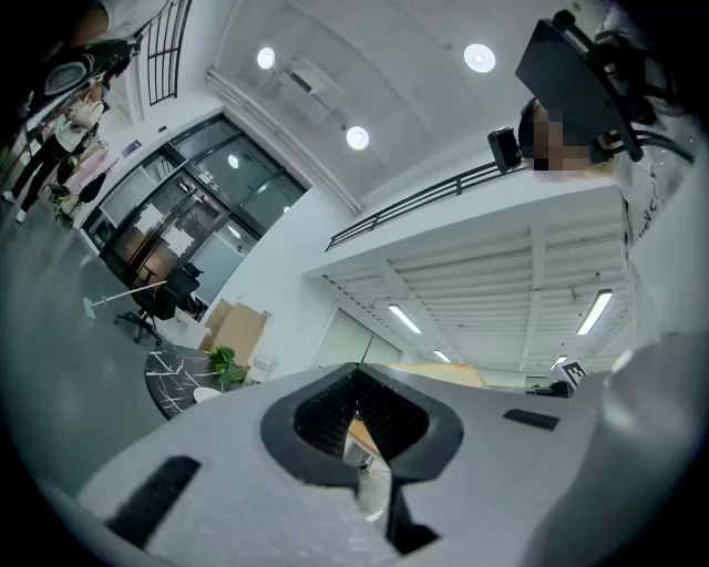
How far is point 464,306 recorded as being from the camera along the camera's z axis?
103.96 inches

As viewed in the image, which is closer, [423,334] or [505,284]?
[505,284]

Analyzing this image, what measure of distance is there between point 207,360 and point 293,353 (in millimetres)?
3018

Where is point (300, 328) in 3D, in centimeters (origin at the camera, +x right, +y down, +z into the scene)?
(-120.9, 102.6, 354.8)

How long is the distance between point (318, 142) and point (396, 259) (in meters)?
4.011

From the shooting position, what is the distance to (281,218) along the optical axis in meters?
3.532

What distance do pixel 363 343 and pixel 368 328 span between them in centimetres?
47.8

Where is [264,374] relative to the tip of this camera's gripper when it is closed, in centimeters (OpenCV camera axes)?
(-42.4, 37.1, 54.3)

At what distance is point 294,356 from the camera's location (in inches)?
131.80

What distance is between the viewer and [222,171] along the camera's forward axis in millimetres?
2890

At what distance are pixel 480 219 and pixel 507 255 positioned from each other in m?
0.777

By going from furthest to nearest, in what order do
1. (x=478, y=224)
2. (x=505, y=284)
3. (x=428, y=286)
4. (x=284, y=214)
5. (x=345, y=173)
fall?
(x=345, y=173) → (x=284, y=214) → (x=428, y=286) → (x=505, y=284) → (x=478, y=224)

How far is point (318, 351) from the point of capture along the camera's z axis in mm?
3808

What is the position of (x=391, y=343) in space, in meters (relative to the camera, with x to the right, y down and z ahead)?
(1.224, 2.076, 5.368)

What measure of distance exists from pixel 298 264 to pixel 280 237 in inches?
28.23

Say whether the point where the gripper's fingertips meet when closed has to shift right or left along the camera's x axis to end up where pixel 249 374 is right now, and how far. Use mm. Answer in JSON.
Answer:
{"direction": "left", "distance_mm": 478}

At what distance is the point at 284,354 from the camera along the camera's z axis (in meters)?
3.210

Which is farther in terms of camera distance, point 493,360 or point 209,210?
point 493,360

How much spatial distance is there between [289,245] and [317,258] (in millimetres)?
703

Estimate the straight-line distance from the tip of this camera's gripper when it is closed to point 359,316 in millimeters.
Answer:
4646

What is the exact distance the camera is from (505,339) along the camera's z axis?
9.311 ft

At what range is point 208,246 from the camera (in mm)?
2780

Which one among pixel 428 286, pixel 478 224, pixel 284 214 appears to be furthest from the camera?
pixel 284 214

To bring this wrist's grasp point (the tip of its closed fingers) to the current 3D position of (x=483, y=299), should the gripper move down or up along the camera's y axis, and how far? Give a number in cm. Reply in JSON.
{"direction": "down", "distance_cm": 22.4}

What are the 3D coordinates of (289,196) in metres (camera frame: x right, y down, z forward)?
(-1.752, -2.300, 4.027)

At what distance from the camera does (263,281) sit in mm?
3150

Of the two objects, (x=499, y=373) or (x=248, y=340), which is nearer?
(x=248, y=340)
